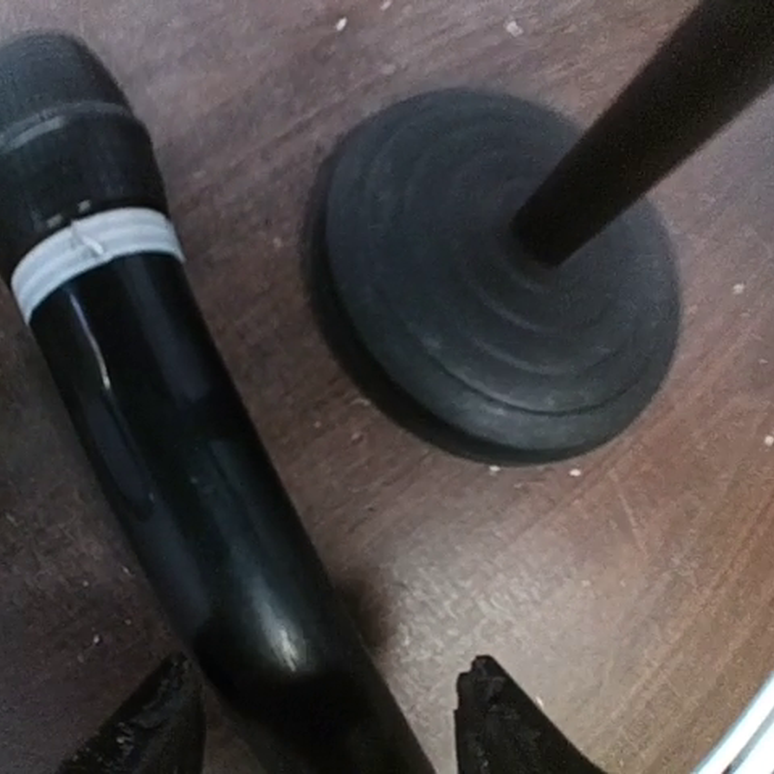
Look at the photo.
Seen from the camera, to align the gripper with the black stem located at column 734, row 47, should I move the gripper left or right?

Right

If things can only be pushed leftward in the camera's view, which of the black stem located at column 734, row 47 or the black microphone located at column 68, row 197 should be pushed to widen the gap between them?

The black microphone

